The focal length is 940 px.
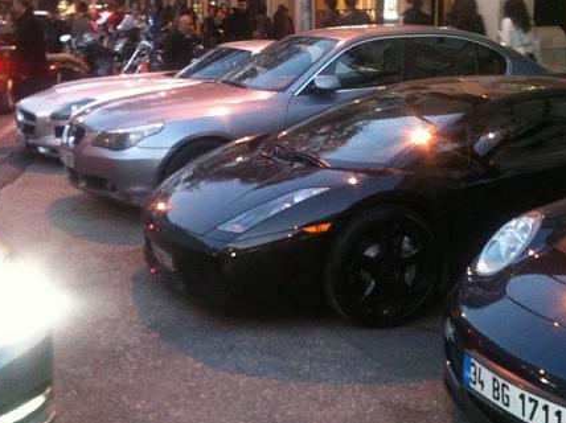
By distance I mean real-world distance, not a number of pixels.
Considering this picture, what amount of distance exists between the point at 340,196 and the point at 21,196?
14.9 feet

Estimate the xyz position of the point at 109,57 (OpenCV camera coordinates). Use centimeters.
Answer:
(-310, -274, 1657)

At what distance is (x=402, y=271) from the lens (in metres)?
4.97

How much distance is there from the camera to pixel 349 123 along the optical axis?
556 centimetres

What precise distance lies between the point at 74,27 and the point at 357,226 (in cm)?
1760

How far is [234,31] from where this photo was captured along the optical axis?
18.7 metres

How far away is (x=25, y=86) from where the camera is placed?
13.1 meters

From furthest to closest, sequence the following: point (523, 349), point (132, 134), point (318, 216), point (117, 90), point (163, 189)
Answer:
point (117, 90), point (132, 134), point (163, 189), point (318, 216), point (523, 349)

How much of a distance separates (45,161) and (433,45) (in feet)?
15.7

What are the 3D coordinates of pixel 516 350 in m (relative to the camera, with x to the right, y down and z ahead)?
(0.78, 0.47, 3.15)

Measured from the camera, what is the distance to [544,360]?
3038 millimetres

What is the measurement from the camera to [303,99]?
7.30m

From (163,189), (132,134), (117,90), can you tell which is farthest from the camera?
(117,90)

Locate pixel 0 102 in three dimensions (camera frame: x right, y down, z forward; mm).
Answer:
(-4503, -1740, 14857)

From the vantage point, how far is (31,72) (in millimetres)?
13122

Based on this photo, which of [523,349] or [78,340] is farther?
[78,340]

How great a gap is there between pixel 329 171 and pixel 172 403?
1.61m

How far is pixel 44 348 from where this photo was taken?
10.5ft

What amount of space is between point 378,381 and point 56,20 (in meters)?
19.2

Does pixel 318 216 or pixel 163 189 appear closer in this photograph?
pixel 318 216

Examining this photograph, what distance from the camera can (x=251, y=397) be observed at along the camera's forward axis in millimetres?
4150

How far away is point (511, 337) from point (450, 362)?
426mm
